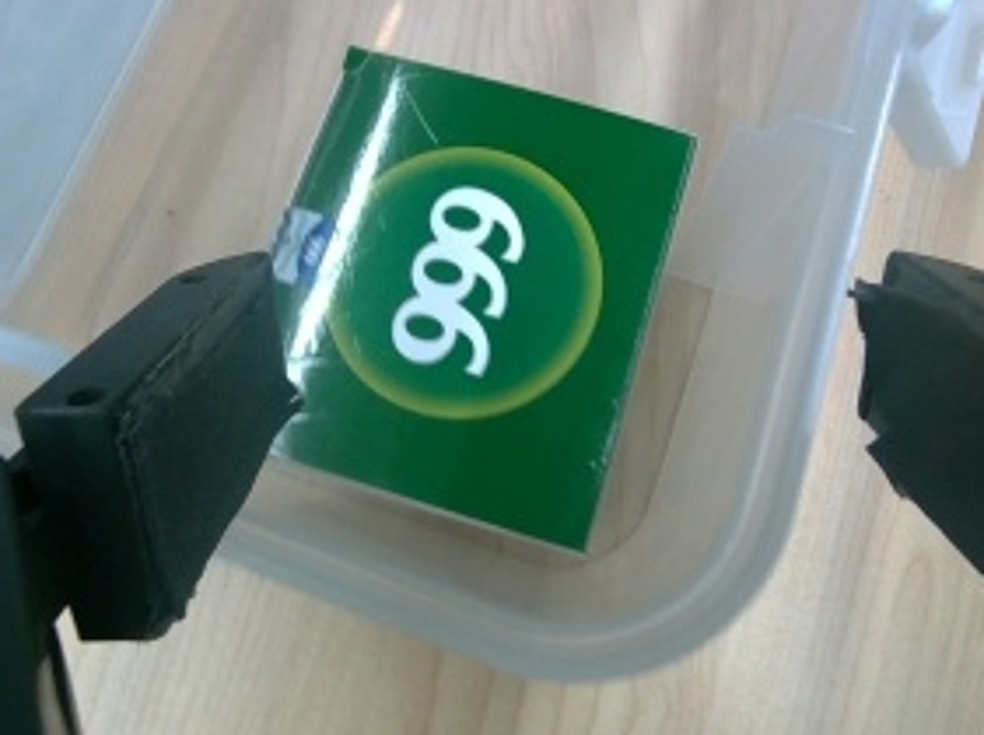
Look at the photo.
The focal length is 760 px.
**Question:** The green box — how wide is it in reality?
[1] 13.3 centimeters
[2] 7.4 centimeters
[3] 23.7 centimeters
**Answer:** [2]

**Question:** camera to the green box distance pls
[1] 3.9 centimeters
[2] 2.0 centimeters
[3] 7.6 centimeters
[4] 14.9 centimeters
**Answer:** [4]

